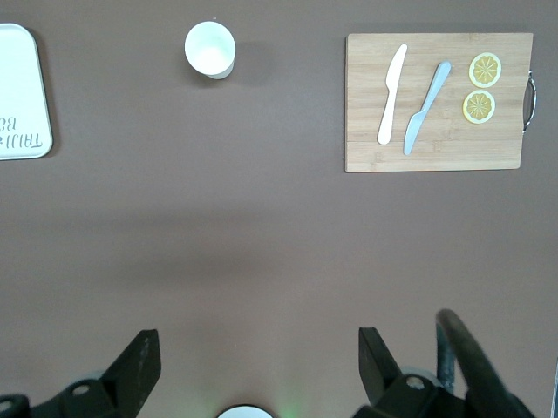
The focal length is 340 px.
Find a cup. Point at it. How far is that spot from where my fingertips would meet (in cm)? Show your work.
Where the fingertips would meet: at (258, 333), depth ≈ 16.4 cm
Cup: at (210, 48), depth ≈ 54.5 cm
Ahead = object depth - fingertip depth = 54.5 - 16.4 = 38.1 cm
Right of the fingertips ≈ -10.4 cm
Down from the fingertips ≈ -32.3 cm
Distance = √(ahead² + right² + down²) = √(38.1² + (-10.4)² + (-32.3)²) = 51.0 cm
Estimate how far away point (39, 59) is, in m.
0.575
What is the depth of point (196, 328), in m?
0.663
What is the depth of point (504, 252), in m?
0.664
